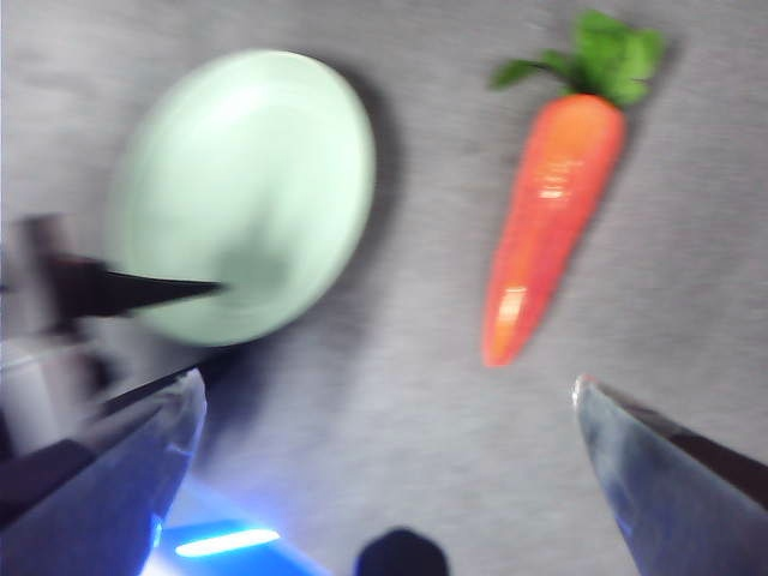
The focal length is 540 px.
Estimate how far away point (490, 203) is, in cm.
30.9
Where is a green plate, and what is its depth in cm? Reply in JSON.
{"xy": [244, 191], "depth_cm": 37.9}
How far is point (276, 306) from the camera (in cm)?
34.8
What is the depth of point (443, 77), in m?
0.336
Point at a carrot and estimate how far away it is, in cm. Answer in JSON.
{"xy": [574, 144], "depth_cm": 26.0}
